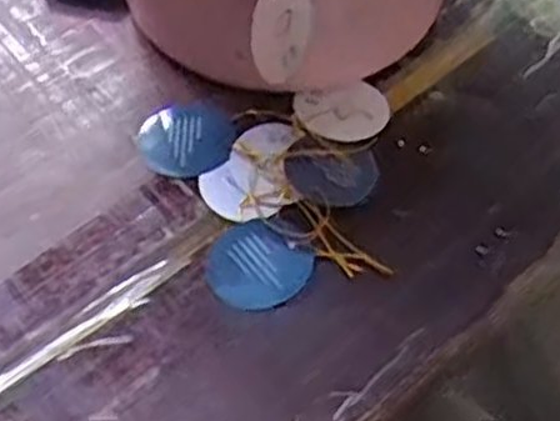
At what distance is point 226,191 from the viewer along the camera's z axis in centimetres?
46.5

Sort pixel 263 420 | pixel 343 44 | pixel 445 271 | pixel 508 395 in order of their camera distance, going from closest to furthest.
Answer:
pixel 263 420 < pixel 445 271 < pixel 343 44 < pixel 508 395

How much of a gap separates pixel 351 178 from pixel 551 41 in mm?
169

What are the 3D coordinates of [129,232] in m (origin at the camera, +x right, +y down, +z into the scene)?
(-0.077, 0.011, 0.451)

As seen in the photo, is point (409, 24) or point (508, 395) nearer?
point (409, 24)

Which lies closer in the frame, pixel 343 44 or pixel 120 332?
pixel 120 332

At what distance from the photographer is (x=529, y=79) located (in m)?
0.53

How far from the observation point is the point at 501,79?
0.53m

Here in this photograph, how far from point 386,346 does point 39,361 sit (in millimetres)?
162

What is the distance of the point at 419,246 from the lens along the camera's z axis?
448 mm

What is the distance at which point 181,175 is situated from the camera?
474 mm

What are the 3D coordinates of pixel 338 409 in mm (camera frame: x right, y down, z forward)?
(26, 90, 399)

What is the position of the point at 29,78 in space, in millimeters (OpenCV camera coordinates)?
(-144, -76, 513)

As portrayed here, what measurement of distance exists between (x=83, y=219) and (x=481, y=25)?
0.27 metres

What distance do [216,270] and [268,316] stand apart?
1.43 inches

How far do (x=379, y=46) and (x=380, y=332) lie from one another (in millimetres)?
176

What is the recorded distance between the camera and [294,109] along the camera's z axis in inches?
19.74

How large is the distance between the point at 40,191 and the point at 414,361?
0.21 metres

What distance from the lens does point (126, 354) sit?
41.4 centimetres

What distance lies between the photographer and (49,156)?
47.8 cm

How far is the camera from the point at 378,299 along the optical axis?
43.3 centimetres

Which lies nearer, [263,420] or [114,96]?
[263,420]

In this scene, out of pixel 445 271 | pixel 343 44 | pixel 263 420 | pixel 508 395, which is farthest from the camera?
pixel 508 395
